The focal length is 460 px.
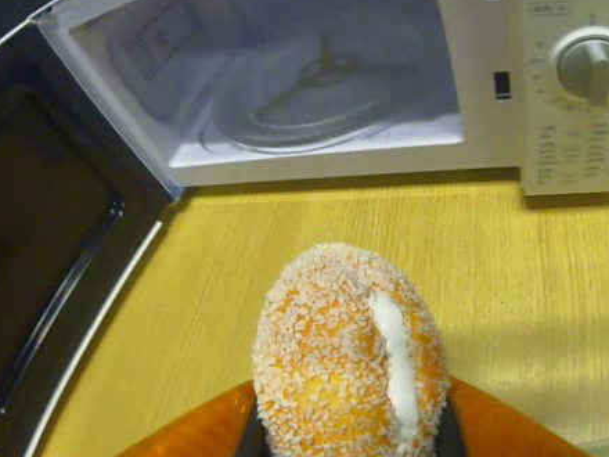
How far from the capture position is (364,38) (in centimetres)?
41.8

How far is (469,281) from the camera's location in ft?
0.899

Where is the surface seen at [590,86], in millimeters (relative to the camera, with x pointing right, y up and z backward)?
(147, 82, -184)

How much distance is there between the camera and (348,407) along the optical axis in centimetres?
10.9

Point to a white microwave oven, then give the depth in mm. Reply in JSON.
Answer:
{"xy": [568, 25], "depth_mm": 165}

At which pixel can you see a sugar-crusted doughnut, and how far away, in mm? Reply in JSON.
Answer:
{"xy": [346, 378], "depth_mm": 112}

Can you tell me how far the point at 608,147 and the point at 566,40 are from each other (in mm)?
90

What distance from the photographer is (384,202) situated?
34.1 centimetres

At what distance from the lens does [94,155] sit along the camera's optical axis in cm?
33.8

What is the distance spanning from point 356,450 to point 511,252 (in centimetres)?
21.7

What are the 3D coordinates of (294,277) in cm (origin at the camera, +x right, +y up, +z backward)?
(-0.3, -1.7, -13.7)

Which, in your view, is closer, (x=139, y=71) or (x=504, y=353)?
(x=504, y=353)

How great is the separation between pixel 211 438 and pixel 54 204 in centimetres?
28.6

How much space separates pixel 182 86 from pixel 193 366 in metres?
0.297

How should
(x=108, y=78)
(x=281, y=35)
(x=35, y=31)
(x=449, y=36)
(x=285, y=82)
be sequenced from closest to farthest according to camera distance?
(x=449, y=36)
(x=35, y=31)
(x=108, y=78)
(x=285, y=82)
(x=281, y=35)

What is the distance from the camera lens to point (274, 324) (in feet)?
0.425

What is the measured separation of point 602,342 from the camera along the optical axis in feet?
0.697

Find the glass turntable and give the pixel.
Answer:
(319, 94)

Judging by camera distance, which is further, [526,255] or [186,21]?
[186,21]

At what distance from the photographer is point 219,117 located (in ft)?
1.354
